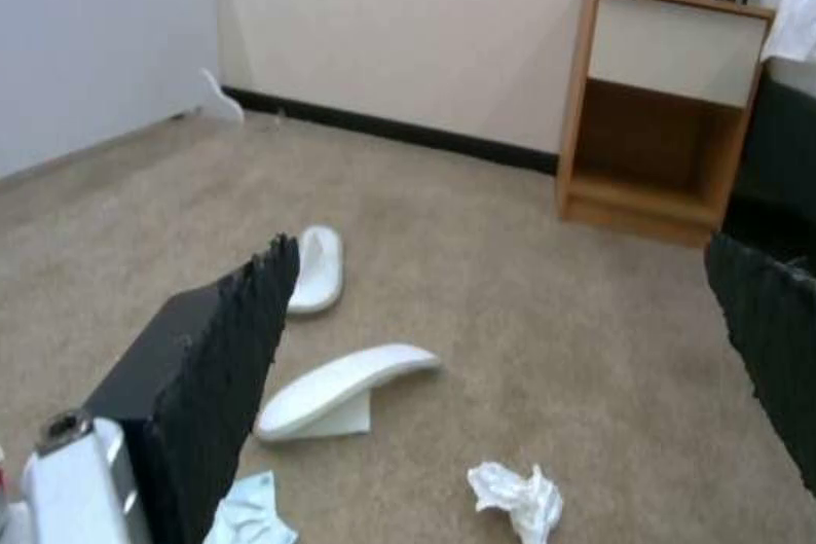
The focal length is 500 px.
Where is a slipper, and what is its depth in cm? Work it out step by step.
Position in the image: (341, 386)
Edge pixels: (259, 438), (436, 356)
Size in the image = √((436 − 259)² + (438 − 356)²) = 195 px
True size ≈ 24.7 cm
Depth = focal length × true size / size in the image = 500 × 24.7 / 195 = 63.3 cm
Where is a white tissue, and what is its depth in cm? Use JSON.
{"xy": [517, 501], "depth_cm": 54.9}
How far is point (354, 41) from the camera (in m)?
1.566
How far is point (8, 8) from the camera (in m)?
0.968
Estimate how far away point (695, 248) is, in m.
1.266
